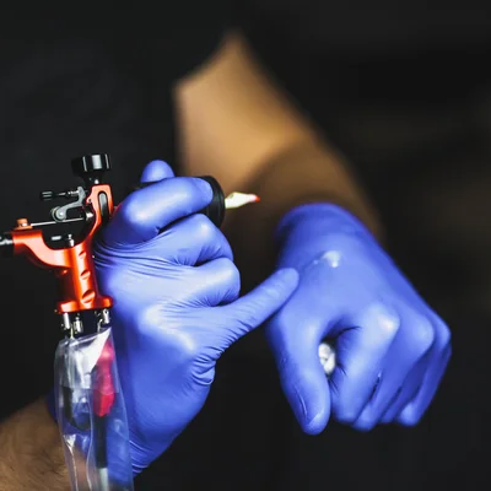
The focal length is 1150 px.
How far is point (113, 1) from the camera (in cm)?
91.0
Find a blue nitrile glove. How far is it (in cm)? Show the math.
Position in the image: (173, 303)
Opposite edges: (161, 453), (171, 171)
Apparent size = sqrt((171 - 161)**2 + (453 - 171)**2) = 282 px
True size ~ 16.0 cm
Distance = focal length * true size / apparent size = 1150 * 16.0 / 282 = 65.2 cm
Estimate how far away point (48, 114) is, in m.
0.86
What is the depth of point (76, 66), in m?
0.88
